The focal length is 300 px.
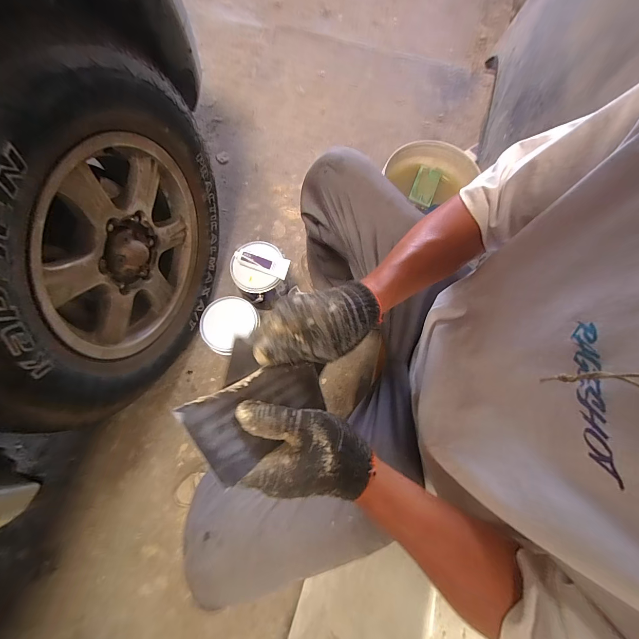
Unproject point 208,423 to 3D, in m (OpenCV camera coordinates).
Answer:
(-0.087, 0.082, 0.237)

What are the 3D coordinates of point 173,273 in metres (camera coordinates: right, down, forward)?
(-0.378, -0.120, 0.781)

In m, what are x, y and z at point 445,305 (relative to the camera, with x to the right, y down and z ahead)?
(0.176, -0.019, 0.423)

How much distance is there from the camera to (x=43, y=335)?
43.3 centimetres

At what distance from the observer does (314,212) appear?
1.779 feet

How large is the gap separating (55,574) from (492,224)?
45.00 inches

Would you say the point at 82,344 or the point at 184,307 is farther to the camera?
the point at 184,307

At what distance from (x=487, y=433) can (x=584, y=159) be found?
0.254 meters

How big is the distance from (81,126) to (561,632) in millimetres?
741

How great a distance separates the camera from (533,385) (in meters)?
0.259

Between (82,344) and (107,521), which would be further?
(107,521)

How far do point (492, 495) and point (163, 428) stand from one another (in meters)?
0.807

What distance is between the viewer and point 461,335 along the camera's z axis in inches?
14.92

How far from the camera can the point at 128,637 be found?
678 mm

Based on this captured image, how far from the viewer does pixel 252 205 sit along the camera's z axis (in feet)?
3.485

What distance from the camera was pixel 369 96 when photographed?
4.033 feet

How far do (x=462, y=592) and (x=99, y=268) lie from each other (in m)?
0.678

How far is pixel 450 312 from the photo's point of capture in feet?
1.347

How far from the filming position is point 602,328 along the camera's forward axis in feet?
0.687

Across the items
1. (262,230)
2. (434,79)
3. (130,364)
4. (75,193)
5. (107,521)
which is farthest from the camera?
(434,79)

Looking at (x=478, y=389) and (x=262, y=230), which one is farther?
(x=262, y=230)

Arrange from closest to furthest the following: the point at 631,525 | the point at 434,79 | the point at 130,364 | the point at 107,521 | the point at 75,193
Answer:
the point at 631,525, the point at 75,193, the point at 130,364, the point at 107,521, the point at 434,79

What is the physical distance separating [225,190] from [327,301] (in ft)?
3.188
